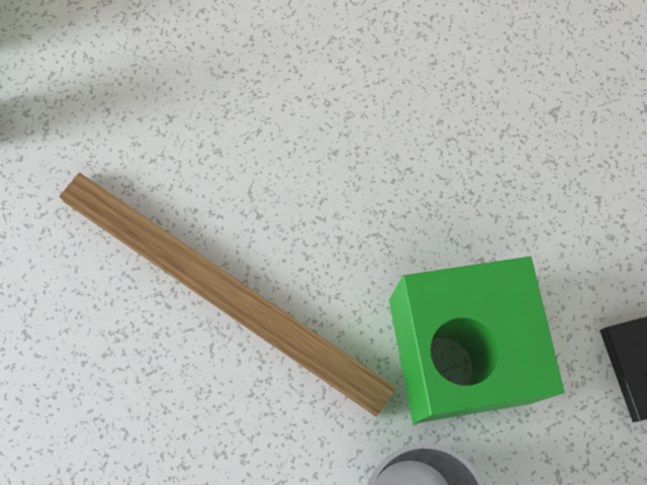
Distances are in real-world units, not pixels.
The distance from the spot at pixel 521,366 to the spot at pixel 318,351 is 4.4 in.
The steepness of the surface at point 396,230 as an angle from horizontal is 0 degrees.
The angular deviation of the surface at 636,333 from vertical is 90 degrees.
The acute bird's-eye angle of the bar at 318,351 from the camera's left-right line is 34 degrees.
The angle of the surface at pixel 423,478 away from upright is 90 degrees.
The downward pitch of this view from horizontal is 73 degrees.
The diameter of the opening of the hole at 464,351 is 1.3 in.
